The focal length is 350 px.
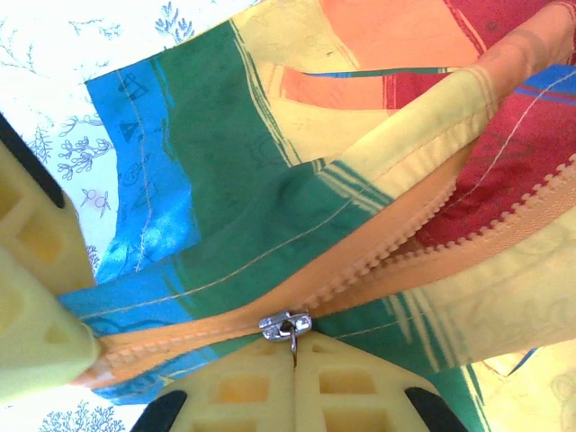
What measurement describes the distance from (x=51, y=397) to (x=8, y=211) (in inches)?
6.14

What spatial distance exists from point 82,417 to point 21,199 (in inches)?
5.95

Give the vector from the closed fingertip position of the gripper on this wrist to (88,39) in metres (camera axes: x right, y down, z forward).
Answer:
(-0.155, -0.170, 0.171)

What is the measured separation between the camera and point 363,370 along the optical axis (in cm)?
7.1

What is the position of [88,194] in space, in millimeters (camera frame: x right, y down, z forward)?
(-127, -13, 219)

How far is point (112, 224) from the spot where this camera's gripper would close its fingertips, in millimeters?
161

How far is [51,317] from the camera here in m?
0.075

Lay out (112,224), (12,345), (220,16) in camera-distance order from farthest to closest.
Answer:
(220,16) → (112,224) → (12,345)

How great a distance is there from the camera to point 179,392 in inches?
2.46

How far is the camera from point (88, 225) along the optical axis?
8.35 inches

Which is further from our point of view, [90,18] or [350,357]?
[90,18]

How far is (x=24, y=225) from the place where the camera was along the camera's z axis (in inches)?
3.06

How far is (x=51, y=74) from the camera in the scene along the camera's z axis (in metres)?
0.258

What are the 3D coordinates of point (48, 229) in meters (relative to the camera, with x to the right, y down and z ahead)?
(-0.058, 0.003, 0.083)

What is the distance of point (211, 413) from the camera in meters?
0.059

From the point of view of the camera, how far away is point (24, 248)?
0.076 m

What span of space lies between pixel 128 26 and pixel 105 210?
0.148 metres

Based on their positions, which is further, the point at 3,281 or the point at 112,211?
the point at 112,211

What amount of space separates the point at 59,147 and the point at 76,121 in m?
0.021

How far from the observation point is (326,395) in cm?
6.3

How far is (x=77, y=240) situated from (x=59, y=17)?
28.0cm

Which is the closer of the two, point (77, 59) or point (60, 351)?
point (60, 351)

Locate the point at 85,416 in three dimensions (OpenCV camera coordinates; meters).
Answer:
(-0.104, 0.102, 0.176)

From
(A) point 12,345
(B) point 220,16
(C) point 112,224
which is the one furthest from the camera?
(B) point 220,16

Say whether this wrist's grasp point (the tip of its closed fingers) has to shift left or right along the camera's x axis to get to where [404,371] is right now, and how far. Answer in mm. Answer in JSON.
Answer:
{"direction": "right", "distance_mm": 21}

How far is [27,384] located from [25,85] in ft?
0.889

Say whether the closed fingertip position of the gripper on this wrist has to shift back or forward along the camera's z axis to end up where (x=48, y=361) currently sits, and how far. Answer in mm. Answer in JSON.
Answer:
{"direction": "back", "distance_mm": 22}
